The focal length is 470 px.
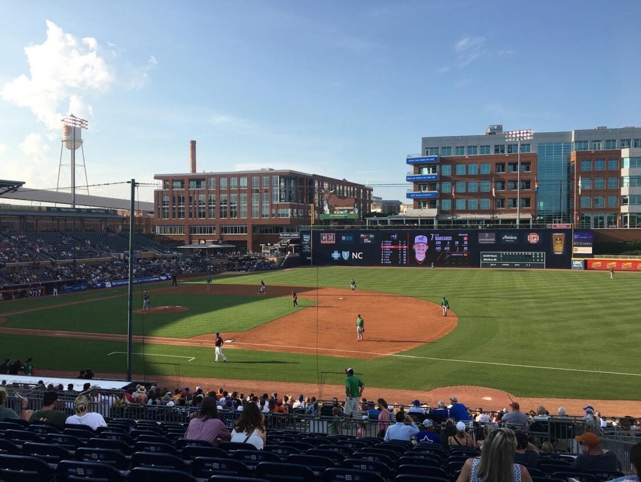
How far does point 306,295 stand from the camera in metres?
48.6

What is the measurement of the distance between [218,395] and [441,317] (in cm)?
2208

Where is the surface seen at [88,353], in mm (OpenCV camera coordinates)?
(-13102, 6345, 26391)

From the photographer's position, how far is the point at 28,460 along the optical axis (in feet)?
16.4

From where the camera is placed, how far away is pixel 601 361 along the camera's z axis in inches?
909

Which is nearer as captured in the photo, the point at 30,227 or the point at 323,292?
the point at 323,292

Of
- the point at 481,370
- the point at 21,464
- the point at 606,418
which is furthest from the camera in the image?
the point at 481,370

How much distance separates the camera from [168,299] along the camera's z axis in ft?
154

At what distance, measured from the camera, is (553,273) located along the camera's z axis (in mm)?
64375

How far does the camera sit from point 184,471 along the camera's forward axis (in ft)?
17.3

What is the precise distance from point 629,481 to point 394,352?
73.0 feet

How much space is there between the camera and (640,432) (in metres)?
10.5

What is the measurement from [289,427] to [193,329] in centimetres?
2053

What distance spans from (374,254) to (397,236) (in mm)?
4885

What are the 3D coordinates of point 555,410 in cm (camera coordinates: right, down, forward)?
(871, 628, 1733)

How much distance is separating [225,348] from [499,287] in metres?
34.5

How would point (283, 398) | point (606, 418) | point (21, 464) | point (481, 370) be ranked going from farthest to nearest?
point (481, 370) → point (283, 398) → point (606, 418) → point (21, 464)

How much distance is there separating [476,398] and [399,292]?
102 feet

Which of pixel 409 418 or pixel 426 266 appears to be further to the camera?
pixel 426 266

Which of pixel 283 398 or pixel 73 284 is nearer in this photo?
pixel 283 398

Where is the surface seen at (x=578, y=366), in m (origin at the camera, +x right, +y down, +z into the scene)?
(12.36, 6.01, 22.42)

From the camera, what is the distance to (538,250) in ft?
233

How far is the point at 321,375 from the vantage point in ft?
72.6
